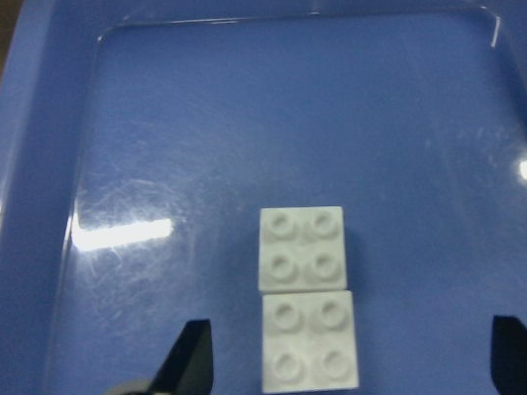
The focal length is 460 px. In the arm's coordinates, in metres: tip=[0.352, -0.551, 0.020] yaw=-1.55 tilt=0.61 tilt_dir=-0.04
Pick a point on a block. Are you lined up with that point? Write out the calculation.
Block: pixel (309, 351)
Where the gripper would land, going straight down: (349, 332)
Gap right in the image ≈ -0.014 m
Gap up in the image ≈ -0.006 m
Image right, in the arm's axes = (cos(yaw), sin(yaw)) = (cos(-1.55), sin(-1.55)) = (0.021, -1.000)
Image up, in the arm's axes = (-sin(yaw), cos(yaw)) = (1.000, 0.021)
Move = gap right * image right + gap up * image up = -0.014 * (0.021, -1.000) + (-0.006) * (1.000, 0.021) = (-0.006, 0.014) m
Target = tip + move = (0.352, -0.551) + (-0.006, 0.014) = (0.346, -0.537) m
Length of the move = sqrt((-0.006)^2 + 0.014^2) = 0.015 m
Lined up (within 0.02 m)? 0.015 < 0.02, so yes
